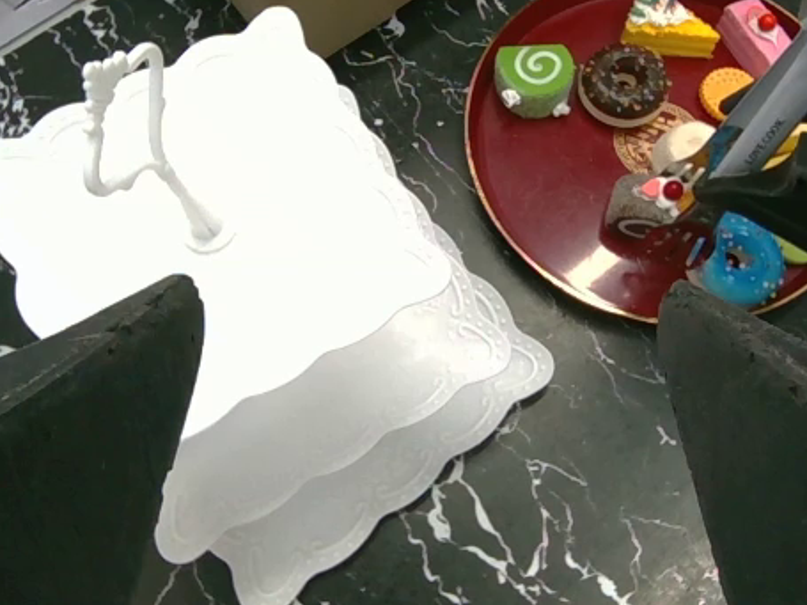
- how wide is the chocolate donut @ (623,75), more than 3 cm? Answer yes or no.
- yes
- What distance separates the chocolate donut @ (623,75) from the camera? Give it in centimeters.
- 60.1 cm
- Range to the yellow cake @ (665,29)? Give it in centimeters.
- 59.7 cm
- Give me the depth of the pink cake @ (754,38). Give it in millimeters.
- 590 mm
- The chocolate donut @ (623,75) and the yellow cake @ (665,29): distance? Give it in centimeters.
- 4.8 cm
